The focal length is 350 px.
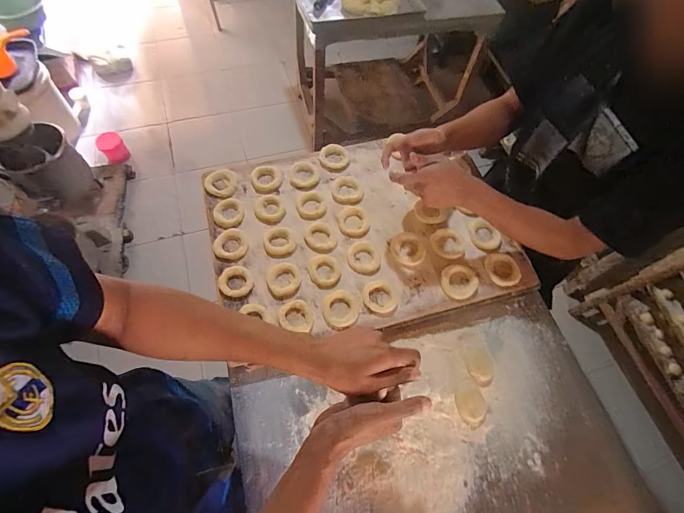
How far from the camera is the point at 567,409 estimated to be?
63.1 cm

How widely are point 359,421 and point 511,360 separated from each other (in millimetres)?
385

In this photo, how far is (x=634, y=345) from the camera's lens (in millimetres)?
1409

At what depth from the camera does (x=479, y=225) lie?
743 mm

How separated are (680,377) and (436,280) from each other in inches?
48.70

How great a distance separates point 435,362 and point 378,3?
1.517 meters

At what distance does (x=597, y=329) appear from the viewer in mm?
1665

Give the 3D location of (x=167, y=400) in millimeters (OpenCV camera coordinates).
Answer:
(-254, 209, 506)

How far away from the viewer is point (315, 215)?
732 millimetres

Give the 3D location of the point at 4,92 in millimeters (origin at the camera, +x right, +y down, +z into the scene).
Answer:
(-1125, -544, 1158)

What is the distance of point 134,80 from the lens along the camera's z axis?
2.131m

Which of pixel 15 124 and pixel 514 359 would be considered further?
pixel 15 124

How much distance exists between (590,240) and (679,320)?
3.336ft

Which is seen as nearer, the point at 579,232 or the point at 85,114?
the point at 579,232

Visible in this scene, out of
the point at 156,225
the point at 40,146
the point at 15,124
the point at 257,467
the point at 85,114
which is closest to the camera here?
the point at 257,467

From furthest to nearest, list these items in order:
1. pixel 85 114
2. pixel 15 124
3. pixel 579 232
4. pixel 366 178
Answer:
pixel 85 114 > pixel 15 124 > pixel 366 178 > pixel 579 232

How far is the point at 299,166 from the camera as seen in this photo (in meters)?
0.785

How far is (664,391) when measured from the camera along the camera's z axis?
1.348 meters

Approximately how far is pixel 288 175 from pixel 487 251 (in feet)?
1.484

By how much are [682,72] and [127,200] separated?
2025 millimetres

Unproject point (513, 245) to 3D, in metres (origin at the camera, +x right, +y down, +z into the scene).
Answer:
(0.353, -0.022, 0.716)

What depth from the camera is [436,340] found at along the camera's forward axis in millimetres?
663

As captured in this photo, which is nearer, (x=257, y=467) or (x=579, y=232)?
(x=257, y=467)
